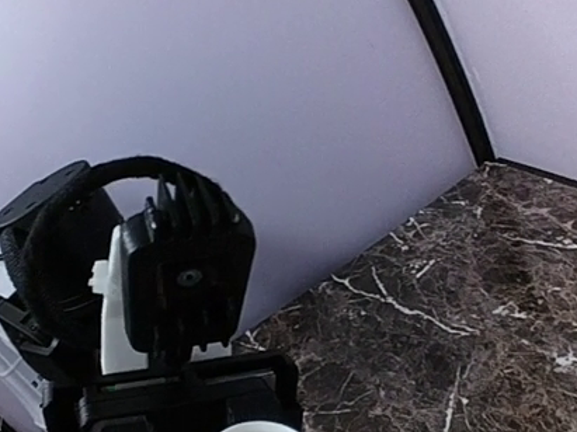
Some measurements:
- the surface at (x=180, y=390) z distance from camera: 6.5 inches
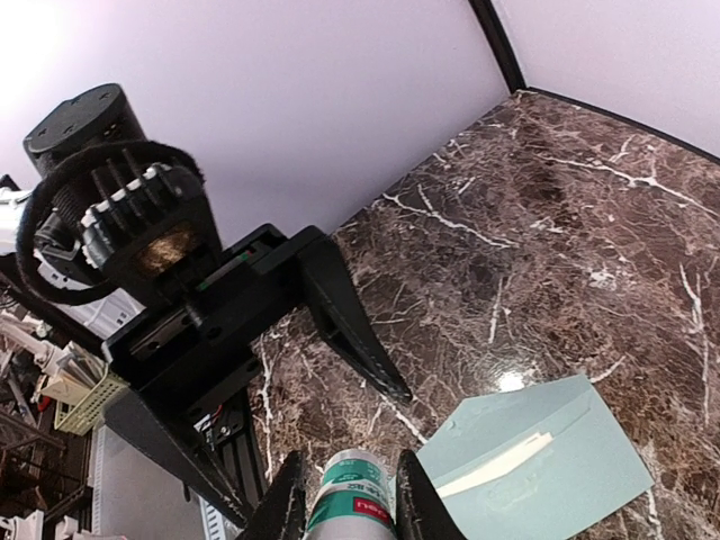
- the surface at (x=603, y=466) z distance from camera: 9.7 inches
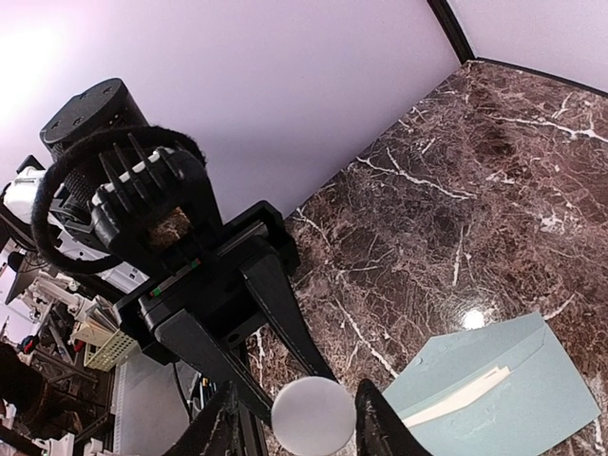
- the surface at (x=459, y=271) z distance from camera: 14.0 inches
